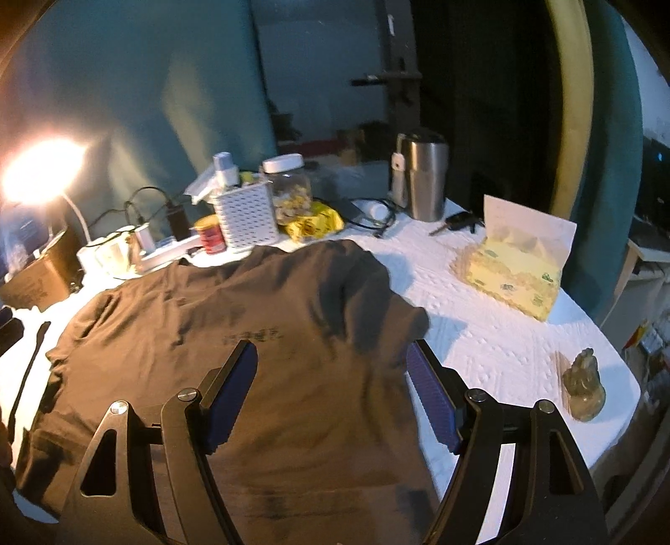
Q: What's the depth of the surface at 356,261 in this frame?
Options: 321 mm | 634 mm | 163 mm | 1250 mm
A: 321 mm
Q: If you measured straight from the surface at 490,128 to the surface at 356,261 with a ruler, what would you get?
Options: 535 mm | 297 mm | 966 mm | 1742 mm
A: 535 mm
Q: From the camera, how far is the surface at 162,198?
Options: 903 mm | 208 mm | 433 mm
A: 433 mm
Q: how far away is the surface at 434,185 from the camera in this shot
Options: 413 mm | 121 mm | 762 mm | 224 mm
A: 413 mm
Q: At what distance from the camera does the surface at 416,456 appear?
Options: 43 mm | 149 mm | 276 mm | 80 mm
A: 149 mm
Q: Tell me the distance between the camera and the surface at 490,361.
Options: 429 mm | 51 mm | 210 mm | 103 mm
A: 210 mm
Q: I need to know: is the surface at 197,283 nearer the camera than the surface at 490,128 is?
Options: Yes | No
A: Yes
